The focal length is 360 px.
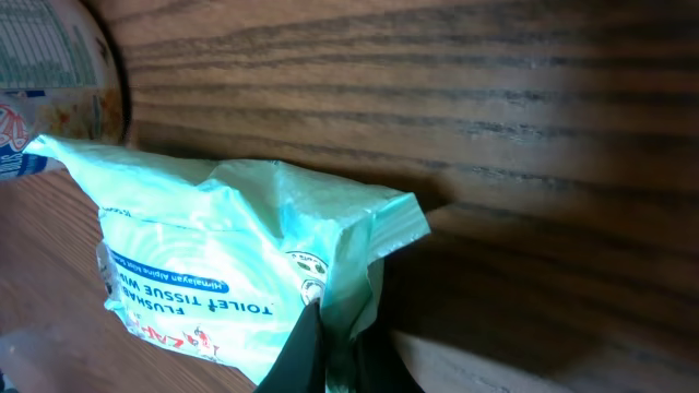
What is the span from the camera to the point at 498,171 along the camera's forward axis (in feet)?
0.238

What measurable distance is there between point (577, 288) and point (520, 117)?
37 mm

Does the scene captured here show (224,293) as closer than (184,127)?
Yes

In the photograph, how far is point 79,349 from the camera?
27.1 cm

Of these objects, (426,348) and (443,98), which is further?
(426,348)

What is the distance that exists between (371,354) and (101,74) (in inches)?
5.12

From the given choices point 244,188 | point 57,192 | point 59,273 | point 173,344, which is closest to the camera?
point 244,188

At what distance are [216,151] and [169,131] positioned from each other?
2.5 cm

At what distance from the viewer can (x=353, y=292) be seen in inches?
3.10

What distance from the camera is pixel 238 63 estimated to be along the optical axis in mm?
101

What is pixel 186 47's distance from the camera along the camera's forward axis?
0.110m

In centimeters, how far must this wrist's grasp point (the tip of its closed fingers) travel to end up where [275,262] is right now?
2.6

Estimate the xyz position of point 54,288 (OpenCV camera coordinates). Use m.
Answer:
(-0.215, 0.069, 0.258)

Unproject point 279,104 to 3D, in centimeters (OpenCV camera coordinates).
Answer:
(-1.8, -2.5, 9.7)

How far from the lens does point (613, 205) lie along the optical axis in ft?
0.210

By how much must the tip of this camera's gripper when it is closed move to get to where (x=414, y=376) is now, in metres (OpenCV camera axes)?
(0.020, 0.017, 0.005)

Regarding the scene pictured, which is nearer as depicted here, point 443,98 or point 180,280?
point 443,98

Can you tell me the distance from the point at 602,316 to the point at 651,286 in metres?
0.011

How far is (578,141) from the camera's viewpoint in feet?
0.209

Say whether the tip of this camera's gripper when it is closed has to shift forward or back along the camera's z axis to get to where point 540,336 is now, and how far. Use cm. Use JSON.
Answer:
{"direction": "back", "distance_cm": 1.7}

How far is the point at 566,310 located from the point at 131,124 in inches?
6.11

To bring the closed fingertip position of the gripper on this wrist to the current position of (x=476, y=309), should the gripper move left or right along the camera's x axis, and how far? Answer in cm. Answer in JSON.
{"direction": "right", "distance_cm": 3.1}

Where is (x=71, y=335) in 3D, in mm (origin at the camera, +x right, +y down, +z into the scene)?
(-212, 109, 271)

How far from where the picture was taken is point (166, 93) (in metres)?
0.122

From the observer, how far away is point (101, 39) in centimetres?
12.5

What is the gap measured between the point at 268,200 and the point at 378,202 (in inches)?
1.14

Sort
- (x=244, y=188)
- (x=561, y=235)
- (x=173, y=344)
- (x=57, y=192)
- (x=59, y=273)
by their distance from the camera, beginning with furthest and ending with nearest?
1. (x=59, y=273)
2. (x=57, y=192)
3. (x=173, y=344)
4. (x=244, y=188)
5. (x=561, y=235)
